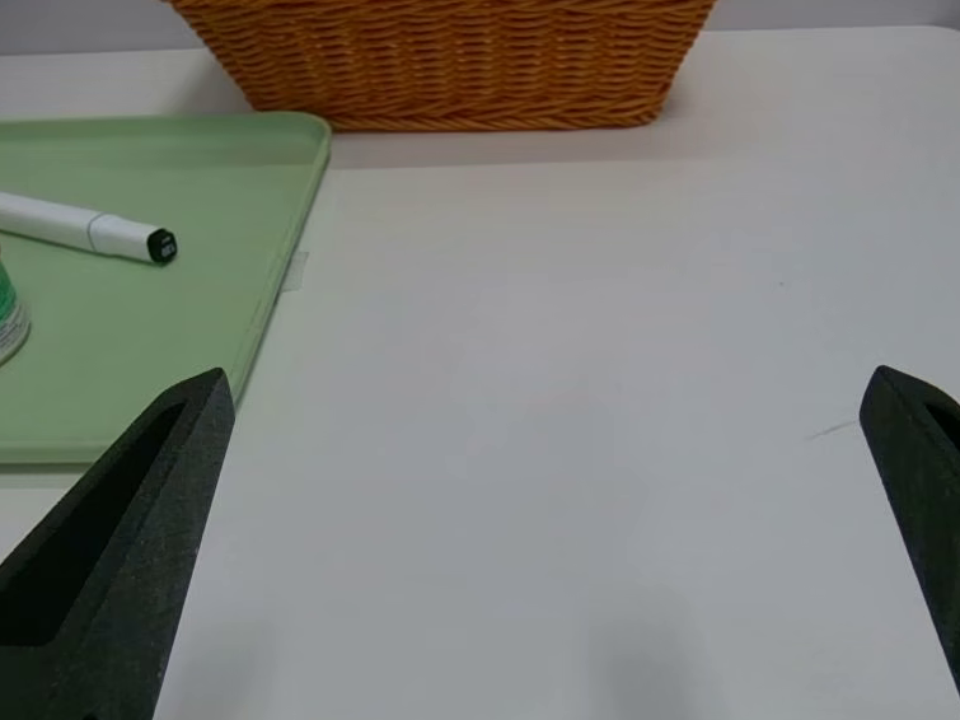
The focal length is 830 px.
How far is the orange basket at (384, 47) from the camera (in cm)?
41.8
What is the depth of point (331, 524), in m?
0.248
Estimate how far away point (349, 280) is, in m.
0.348
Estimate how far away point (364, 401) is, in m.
0.291
